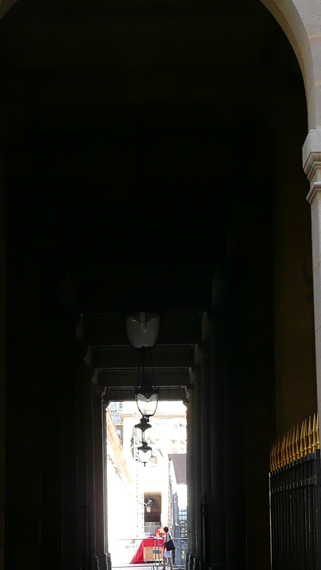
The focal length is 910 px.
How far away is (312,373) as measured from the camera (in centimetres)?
961

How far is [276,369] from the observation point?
10.5 meters

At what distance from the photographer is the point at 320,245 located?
6564 mm

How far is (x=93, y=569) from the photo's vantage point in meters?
23.7

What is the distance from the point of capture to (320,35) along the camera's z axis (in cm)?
693

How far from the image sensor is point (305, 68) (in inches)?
281

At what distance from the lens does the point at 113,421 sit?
7021cm

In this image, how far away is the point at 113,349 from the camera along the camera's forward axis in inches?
995

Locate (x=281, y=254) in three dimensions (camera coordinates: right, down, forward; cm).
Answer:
(138, -33, 1061)

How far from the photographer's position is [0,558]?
370 inches
